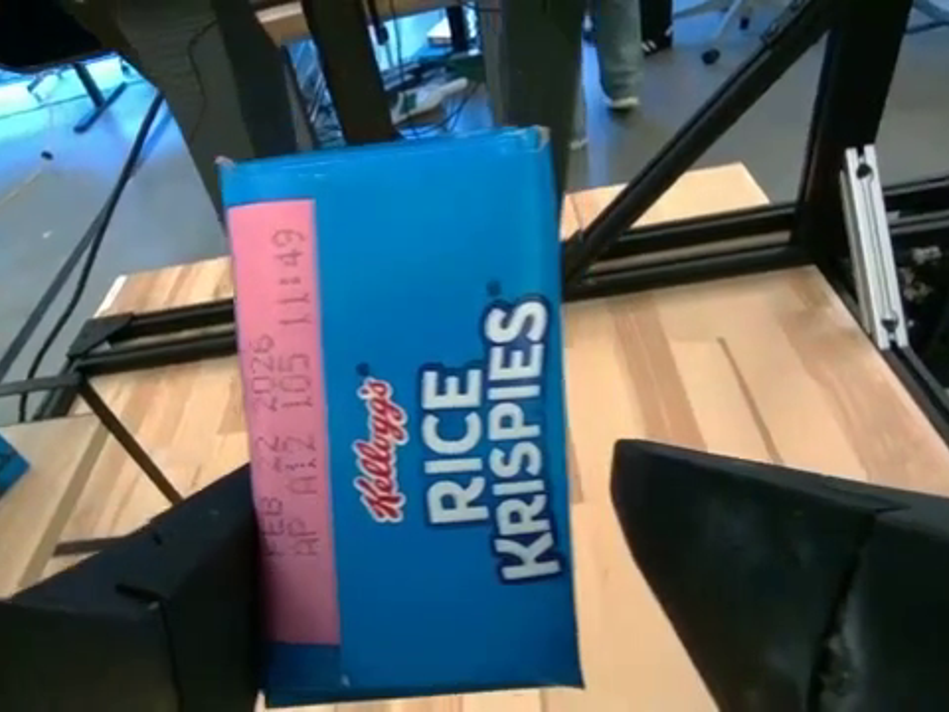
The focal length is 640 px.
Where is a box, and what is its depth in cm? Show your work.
Position in the image: (394, 236)
Edge pixels: (249, 432), (564, 405)
Size in pixels = sqrt((564 - 249)**2 + (432 - 405)**2) = 316 px
True size ~ 4.1 cm
Depth = focal length * true size / size in pixels = 640 * 4.1 / 316 = 8.3 cm
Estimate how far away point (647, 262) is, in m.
0.60
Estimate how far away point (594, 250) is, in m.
0.58
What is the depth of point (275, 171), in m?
0.08
